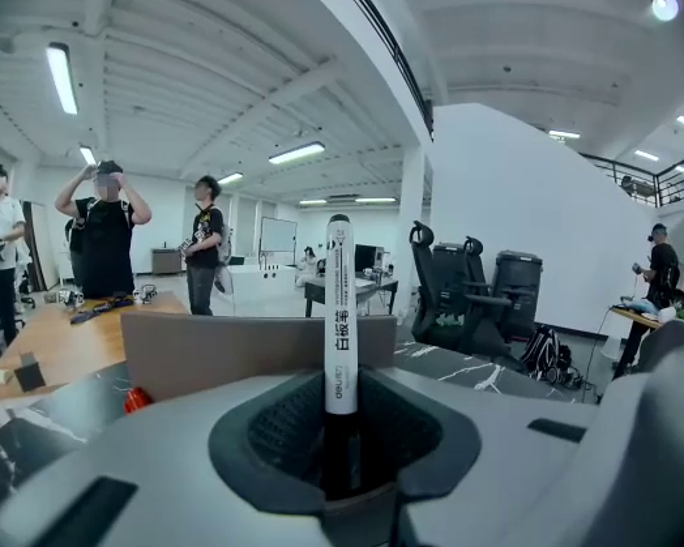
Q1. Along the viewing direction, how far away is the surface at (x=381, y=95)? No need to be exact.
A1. I'd say 1.60 m.

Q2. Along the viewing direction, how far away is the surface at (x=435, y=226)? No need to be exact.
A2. I'd say 3.30 m.

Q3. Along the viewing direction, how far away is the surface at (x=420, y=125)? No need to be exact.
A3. I'd say 2.36 m.

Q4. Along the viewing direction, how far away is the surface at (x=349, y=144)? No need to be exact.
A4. I'd say 3.15 m.

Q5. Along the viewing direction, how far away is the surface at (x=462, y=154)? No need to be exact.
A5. I'd say 2.89 m.

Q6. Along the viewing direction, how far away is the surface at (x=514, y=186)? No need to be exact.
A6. I'd say 2.45 m.

